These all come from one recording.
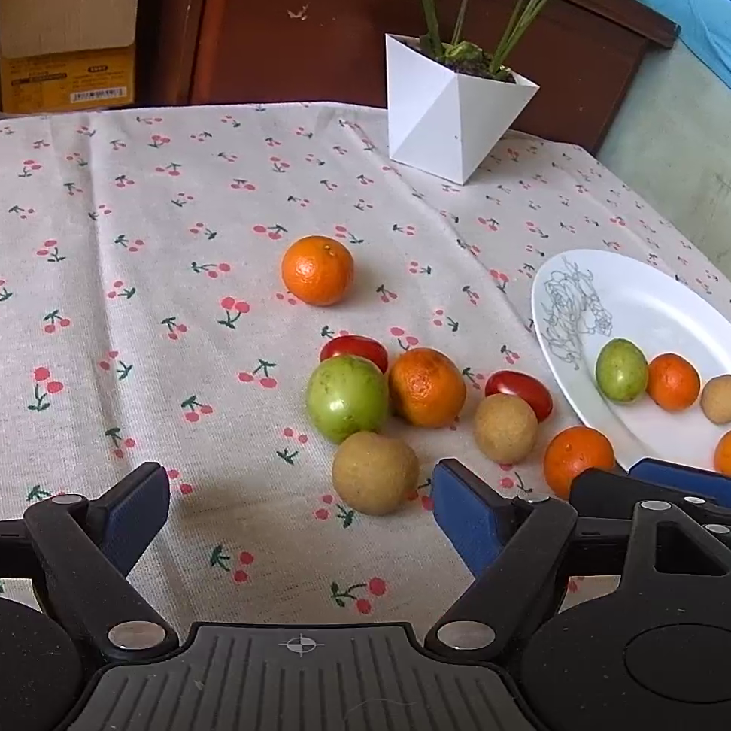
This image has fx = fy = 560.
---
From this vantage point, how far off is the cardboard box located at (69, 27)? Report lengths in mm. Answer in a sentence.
Seen from the camera, the cardboard box located at (69, 27) lies at a depth of 396 mm.
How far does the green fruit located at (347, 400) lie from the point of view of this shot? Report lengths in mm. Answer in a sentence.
The green fruit located at (347, 400) sits 187 mm from the camera.
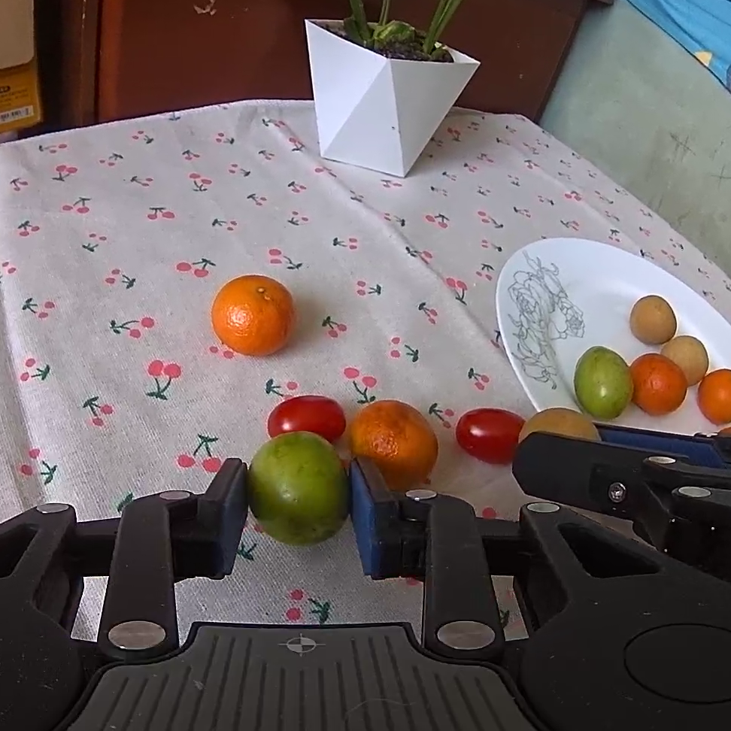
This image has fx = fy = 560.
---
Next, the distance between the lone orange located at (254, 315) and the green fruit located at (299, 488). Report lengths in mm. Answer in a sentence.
The estimated distance from the green fruit located at (299, 488) to the lone orange located at (254, 315) is 83 mm.
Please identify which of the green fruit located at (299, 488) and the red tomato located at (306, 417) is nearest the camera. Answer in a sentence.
Of the green fruit located at (299, 488) and the red tomato located at (306, 417), nearest the camera position is the green fruit.
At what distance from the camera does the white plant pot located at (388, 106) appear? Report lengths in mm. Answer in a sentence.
Judging by eye, the white plant pot located at (388, 106) is 312 mm from the camera.
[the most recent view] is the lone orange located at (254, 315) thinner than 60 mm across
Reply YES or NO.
YES
